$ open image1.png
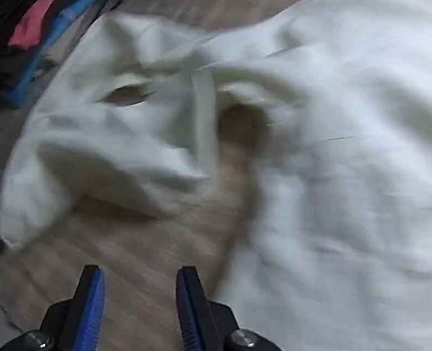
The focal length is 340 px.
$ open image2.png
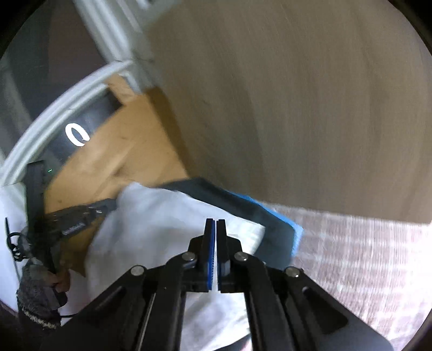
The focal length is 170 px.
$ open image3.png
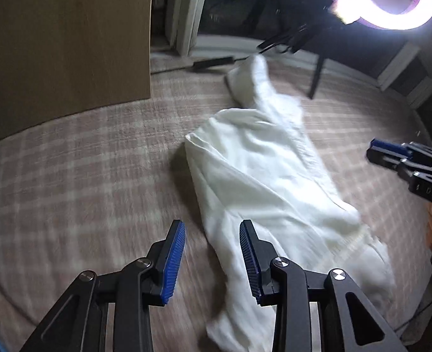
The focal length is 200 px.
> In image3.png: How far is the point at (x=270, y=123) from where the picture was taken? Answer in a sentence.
Seen from the camera, the point at (x=270, y=123) lies at a depth of 9.0 in.
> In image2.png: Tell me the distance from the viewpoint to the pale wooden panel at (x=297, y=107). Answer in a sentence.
Relative to the camera, the pale wooden panel at (x=297, y=107) sits at a depth of 7.2 in.
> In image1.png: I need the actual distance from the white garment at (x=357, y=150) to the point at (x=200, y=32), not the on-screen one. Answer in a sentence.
The distance from the white garment at (x=357, y=150) to the point at (x=200, y=32) is 8.6 in.
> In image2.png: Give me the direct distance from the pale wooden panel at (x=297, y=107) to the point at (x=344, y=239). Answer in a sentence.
Measured point to point, the pale wooden panel at (x=297, y=107) and the point at (x=344, y=239) are 8.7 in apart.
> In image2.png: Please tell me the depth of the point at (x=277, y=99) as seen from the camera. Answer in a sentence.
The z-distance from the camera to the point at (x=277, y=99) is 7.5 in.
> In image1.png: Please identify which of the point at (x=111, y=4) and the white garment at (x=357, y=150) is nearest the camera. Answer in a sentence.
Comparing the point at (x=111, y=4) with the white garment at (x=357, y=150), the nearer to the camera is the white garment at (x=357, y=150).
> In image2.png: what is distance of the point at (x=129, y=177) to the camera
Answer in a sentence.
As far as I can tell, the point at (x=129, y=177) is 12.8 in from the camera.
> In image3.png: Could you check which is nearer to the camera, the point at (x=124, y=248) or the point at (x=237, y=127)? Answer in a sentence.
Checking the point at (x=124, y=248) against the point at (x=237, y=127), the one with less depth is the point at (x=124, y=248).
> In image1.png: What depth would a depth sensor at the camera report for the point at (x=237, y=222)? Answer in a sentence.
The camera is separated from the point at (x=237, y=222) by 10.3 in.
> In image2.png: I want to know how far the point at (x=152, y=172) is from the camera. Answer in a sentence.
The distance from the camera to the point at (x=152, y=172) is 14.3 in.
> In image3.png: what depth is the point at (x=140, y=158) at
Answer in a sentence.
The estimated depth of the point at (x=140, y=158) from the camera is 8.2 in.
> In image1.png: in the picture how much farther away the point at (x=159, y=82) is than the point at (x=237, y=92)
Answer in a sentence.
Along the depth axis, the point at (x=159, y=82) lies beyond the point at (x=237, y=92) by 2.7 in.
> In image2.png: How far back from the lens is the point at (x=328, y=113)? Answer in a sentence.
The z-distance from the camera to the point at (x=328, y=113) is 6.4 in.
